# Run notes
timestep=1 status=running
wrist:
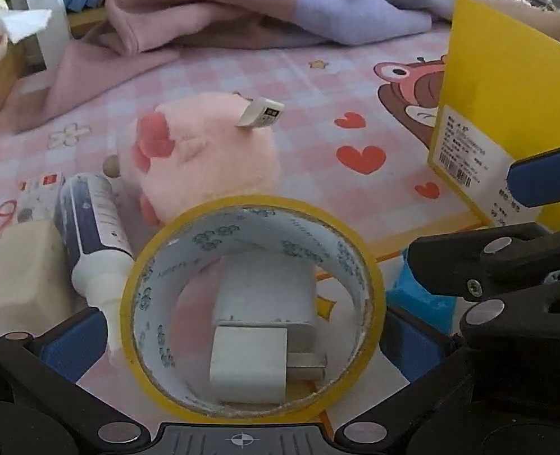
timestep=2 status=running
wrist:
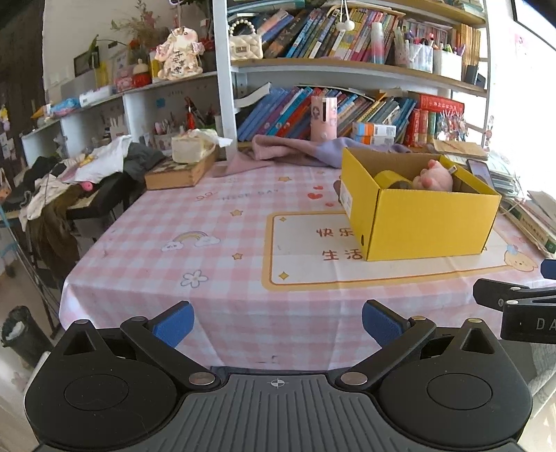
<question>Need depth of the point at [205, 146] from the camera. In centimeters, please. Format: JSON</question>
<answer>{"value_cm": 65.3}</answer>
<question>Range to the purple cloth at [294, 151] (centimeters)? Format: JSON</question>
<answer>{"value_cm": 73.0}</answer>
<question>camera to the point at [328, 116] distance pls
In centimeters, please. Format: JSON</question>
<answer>{"value_cm": 72.9}</answer>
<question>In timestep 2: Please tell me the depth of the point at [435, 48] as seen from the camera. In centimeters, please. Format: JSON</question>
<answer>{"value_cm": 56.2}</answer>
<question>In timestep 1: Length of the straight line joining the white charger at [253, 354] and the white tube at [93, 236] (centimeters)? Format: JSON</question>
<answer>{"value_cm": 9.8}</answer>
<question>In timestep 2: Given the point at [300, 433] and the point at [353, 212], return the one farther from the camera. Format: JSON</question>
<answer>{"value": "point at [353, 212]"}</answer>
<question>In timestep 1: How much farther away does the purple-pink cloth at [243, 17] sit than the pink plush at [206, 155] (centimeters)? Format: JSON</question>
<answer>{"value_cm": 22.0}</answer>
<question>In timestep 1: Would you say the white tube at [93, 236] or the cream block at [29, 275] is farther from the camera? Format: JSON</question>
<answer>{"value": "white tube"}</answer>
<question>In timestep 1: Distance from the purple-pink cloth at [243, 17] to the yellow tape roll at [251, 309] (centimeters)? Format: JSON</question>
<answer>{"value_cm": 34.6}</answer>
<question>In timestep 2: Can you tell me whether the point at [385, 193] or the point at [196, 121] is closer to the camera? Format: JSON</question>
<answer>{"value": "point at [385, 193]"}</answer>
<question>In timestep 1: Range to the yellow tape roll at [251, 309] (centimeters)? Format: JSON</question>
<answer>{"value_cm": 16.7}</answer>
